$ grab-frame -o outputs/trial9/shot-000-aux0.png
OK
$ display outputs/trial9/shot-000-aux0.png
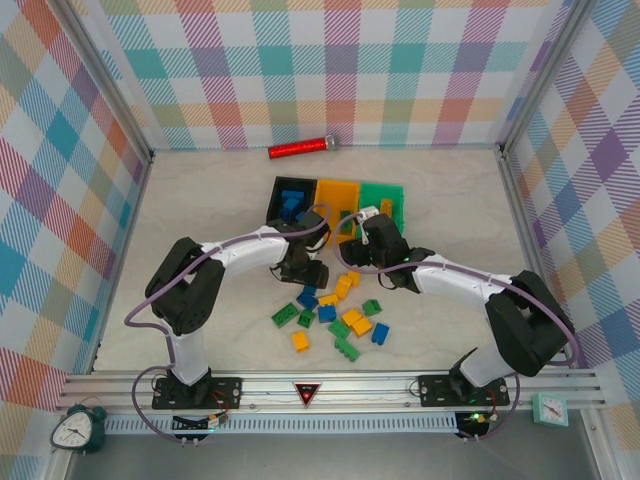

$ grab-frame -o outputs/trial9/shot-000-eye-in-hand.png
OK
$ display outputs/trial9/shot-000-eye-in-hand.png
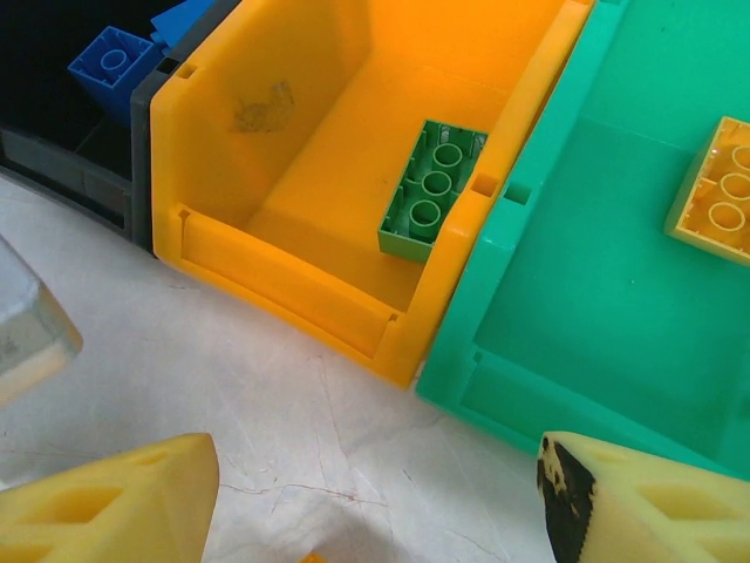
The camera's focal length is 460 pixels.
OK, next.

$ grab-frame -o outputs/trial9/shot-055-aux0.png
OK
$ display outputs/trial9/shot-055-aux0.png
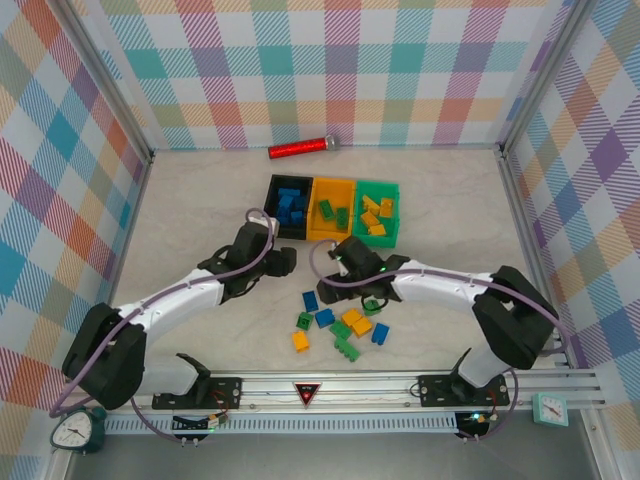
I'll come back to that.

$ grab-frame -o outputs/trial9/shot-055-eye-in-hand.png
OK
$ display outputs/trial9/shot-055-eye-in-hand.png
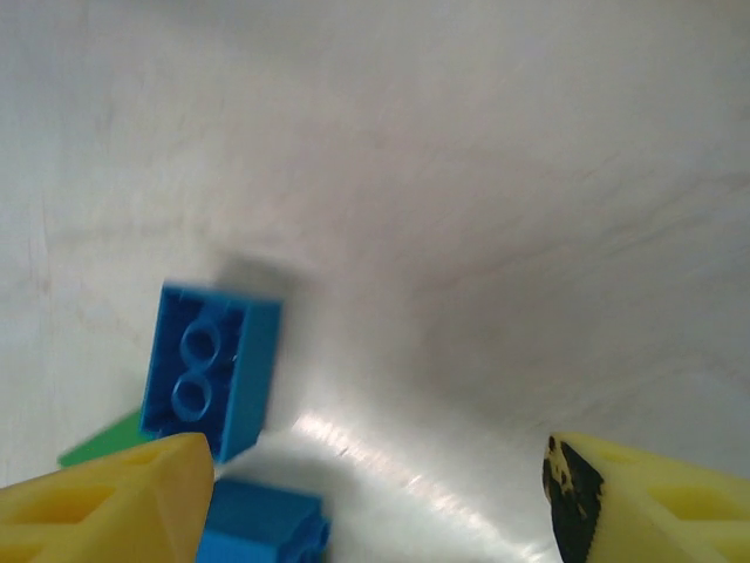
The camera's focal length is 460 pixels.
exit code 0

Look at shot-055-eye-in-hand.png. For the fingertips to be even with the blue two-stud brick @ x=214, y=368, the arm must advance 4.4 cm.
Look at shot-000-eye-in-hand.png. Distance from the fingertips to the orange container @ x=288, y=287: 9.2 cm.
